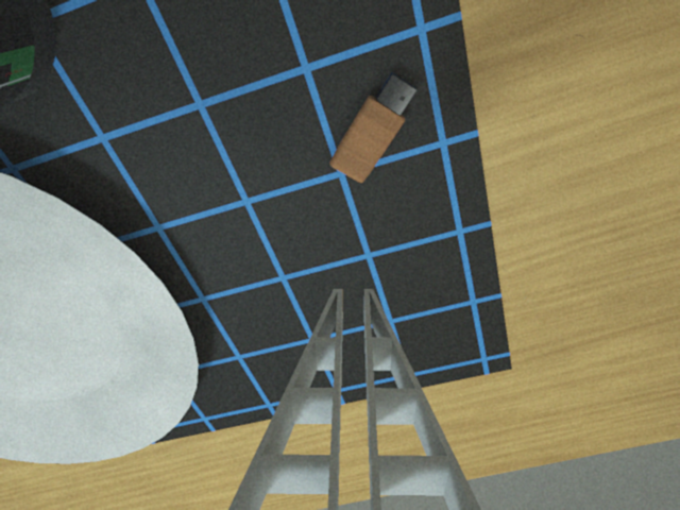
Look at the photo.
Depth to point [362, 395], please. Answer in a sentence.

In this image, the depth of point [362, 395] is roughly 28.7 centimetres.

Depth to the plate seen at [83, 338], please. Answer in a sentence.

In this image, the depth of the plate seen at [83, 338] is roughly 25.2 centimetres.

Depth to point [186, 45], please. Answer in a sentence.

In this image, the depth of point [186, 45] is roughly 17.2 centimetres.

